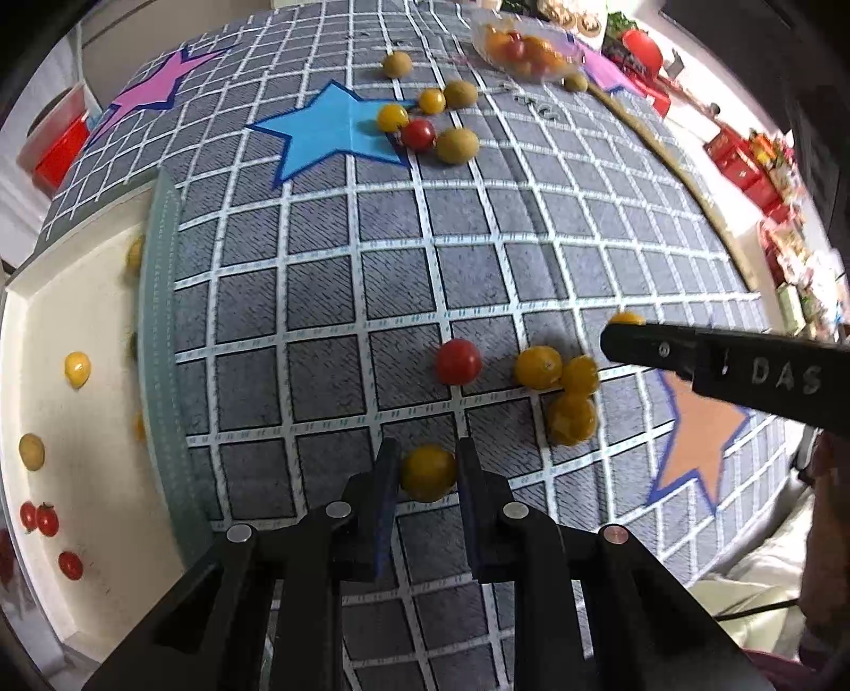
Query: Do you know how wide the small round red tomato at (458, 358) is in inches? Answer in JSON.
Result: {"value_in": 0.8}
